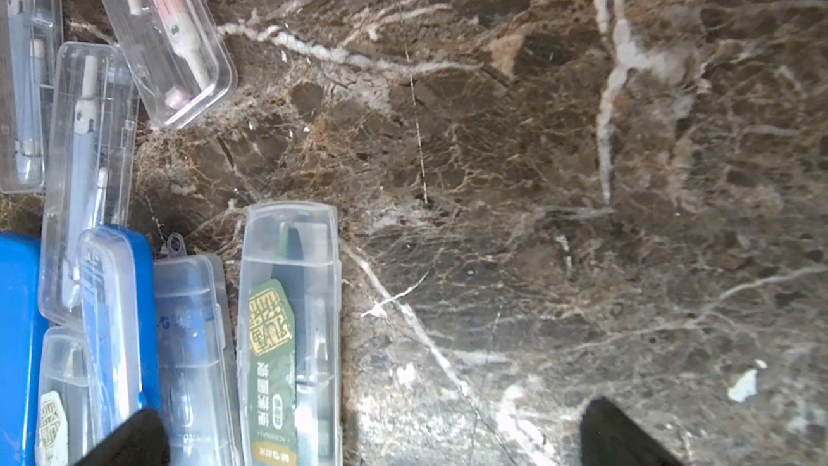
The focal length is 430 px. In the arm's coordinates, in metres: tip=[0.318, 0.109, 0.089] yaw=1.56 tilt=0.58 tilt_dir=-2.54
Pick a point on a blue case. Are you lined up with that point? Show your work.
Blue case: pixel (12, 325)
Spot straight below the gripper: (443, 321)
Offset right in the picture ≈ -0.240 m
Offset up in the picture ≈ -0.026 m
Picture right, in the arm's axes = (cos(yaw), sin(yaw)) = (cos(1.56), sin(1.56)) = (0.011, 1.000)
Picture up, in the arm's axes = (-sin(yaw), cos(yaw)) = (-1.000, 0.011)
Move = offset right × picture right + offset up × picture up = -0.240 × (0.011, 1.000) + (-0.026) × (-1.000, 0.011) = (0.023, -0.240) m
Target = tip + move = (0.318, 0.109) + (0.023, -0.240) = (0.341, -0.131) m
Length of the move = √(0.023² + (-0.240)²) = 0.241 m
Lined up (within 0.02 m)? 0.241 ≥ 0.02, so no
